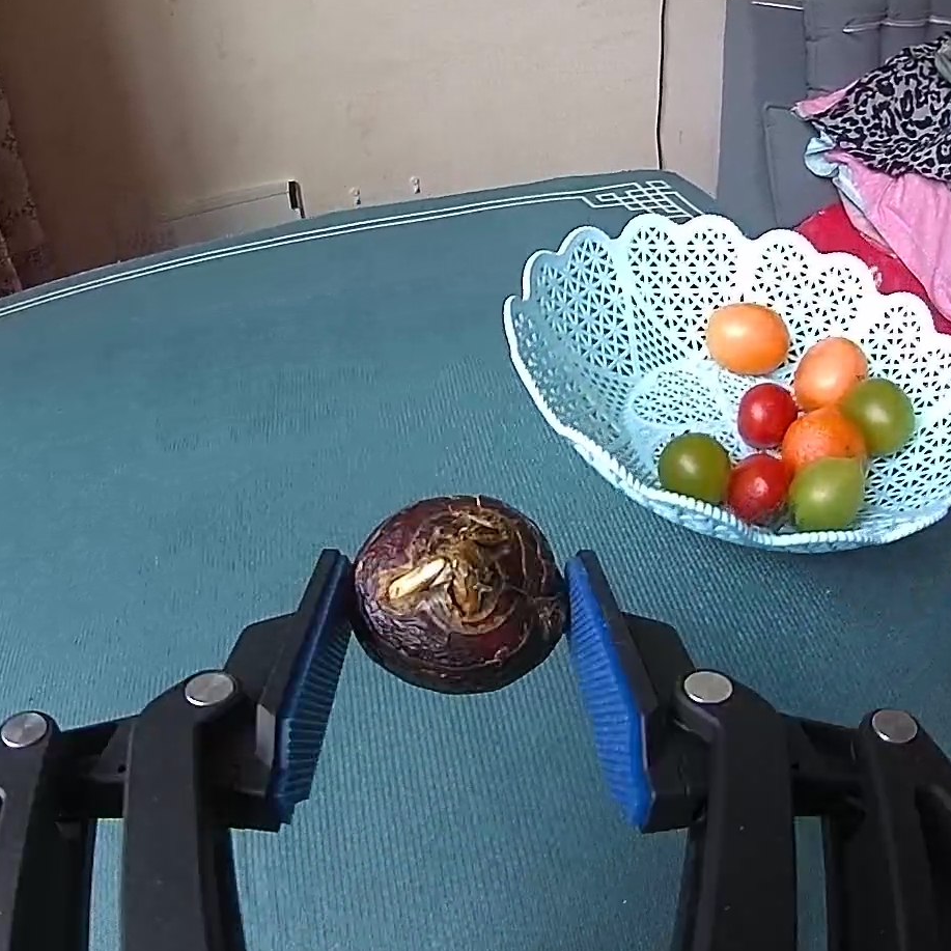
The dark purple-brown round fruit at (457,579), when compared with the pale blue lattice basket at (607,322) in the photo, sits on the left.
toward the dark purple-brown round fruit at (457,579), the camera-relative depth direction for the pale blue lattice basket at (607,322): closer
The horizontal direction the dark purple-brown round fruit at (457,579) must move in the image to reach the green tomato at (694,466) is right.
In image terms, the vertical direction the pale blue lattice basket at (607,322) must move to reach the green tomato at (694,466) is down.
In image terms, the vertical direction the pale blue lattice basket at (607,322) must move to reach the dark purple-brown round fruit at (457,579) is down.
